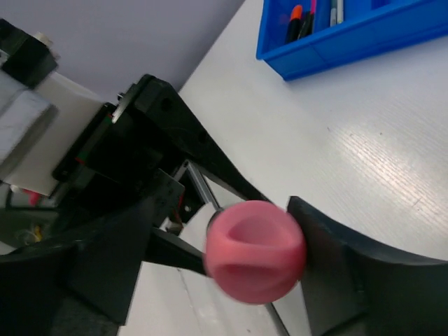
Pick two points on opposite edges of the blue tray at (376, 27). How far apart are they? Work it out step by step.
Real size ~ 24.0 cm
Edge pixels: (258, 40), (425, 40)
Size in pixels = 425 - 258 = 167 px
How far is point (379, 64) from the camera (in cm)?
39.9
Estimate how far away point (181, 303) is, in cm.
53.2
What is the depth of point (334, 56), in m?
0.422
